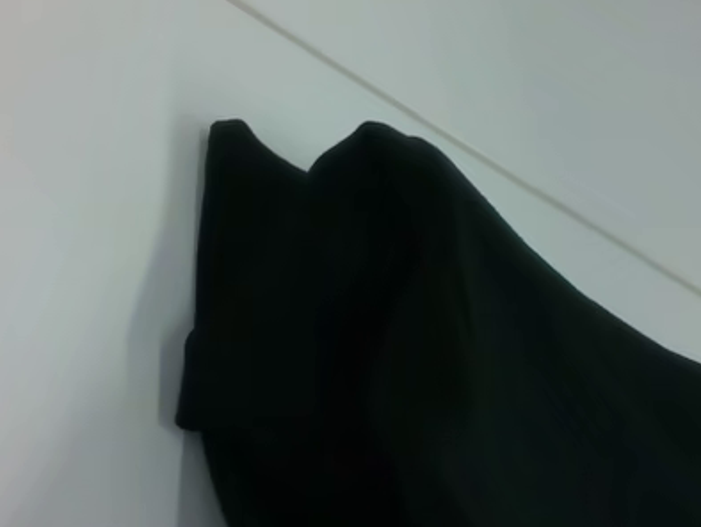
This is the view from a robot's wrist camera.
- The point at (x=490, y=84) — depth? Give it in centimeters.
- approximately 49cm
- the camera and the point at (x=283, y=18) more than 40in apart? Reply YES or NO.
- NO
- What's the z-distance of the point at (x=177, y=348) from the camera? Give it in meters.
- approximately 0.29m
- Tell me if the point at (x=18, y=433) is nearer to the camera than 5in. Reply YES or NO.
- NO
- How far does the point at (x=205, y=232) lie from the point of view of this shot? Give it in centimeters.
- approximately 32cm
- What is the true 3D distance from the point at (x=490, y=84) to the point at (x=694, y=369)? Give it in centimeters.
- approximately 15cm
